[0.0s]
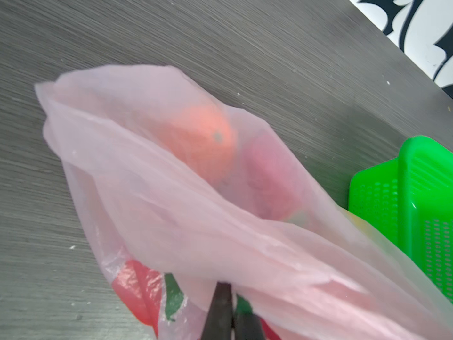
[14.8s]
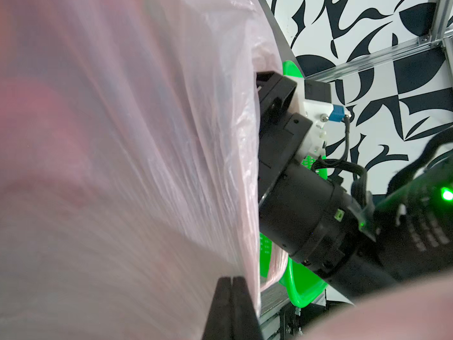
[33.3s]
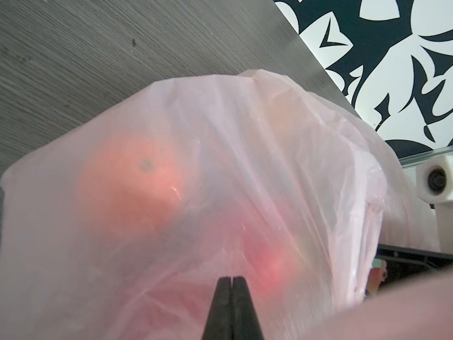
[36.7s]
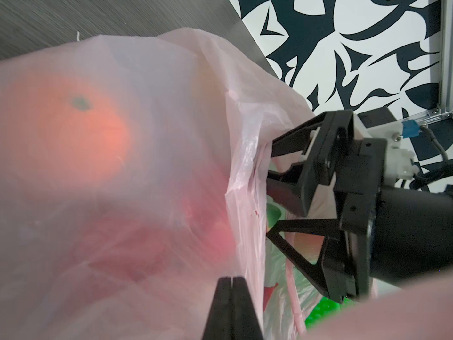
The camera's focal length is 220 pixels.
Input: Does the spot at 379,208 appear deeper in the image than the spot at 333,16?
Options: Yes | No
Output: No
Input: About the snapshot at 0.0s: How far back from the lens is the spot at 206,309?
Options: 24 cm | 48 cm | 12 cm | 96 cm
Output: 12 cm
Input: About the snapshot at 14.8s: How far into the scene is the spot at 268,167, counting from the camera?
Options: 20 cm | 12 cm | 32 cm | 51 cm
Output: 12 cm
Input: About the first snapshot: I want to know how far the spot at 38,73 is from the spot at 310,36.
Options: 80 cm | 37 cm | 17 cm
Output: 37 cm
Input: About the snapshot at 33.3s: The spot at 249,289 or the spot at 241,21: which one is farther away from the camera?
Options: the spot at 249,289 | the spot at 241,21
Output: the spot at 241,21
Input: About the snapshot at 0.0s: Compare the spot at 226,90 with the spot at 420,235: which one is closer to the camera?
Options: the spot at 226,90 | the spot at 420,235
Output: the spot at 226,90
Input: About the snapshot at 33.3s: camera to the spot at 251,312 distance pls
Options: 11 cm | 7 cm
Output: 7 cm
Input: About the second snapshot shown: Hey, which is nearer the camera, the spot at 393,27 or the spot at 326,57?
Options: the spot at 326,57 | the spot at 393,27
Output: the spot at 393,27
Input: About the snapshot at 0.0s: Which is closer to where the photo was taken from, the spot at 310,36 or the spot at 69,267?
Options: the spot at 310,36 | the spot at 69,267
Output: the spot at 69,267
